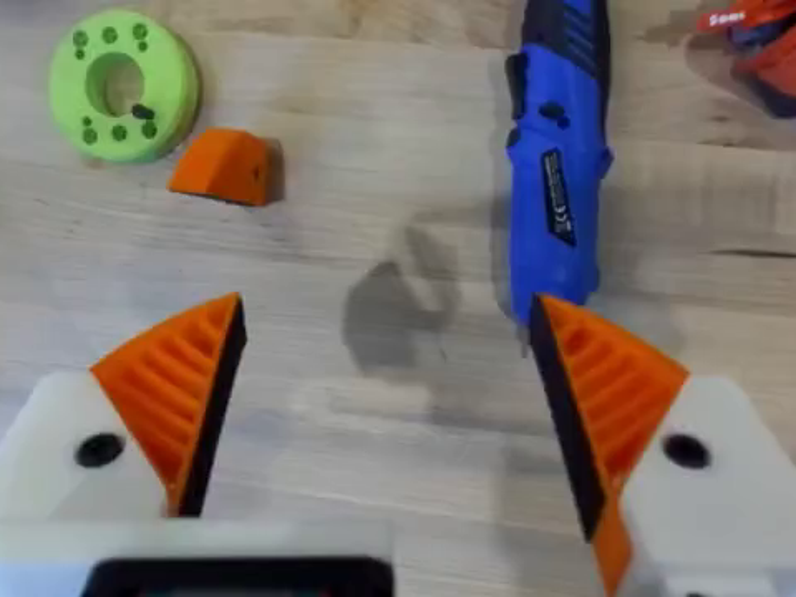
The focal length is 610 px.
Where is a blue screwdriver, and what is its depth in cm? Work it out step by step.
Position in the image: (561, 155)
Edge pixels: (511, 161), (610, 160)
Apparent size = √((610 - 511)² + (161 - 160)²) = 99 px
Real size ≈ 5.2 cm
Distance = focal length × real size / apparent size = 610 × 5.2 / 99 = 32.0 cm
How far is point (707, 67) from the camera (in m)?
0.339
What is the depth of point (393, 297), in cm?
37.0
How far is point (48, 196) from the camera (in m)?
0.390
